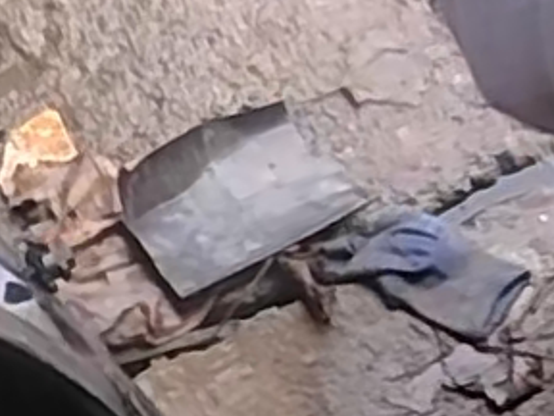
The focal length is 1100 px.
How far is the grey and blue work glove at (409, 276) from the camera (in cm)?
64.5
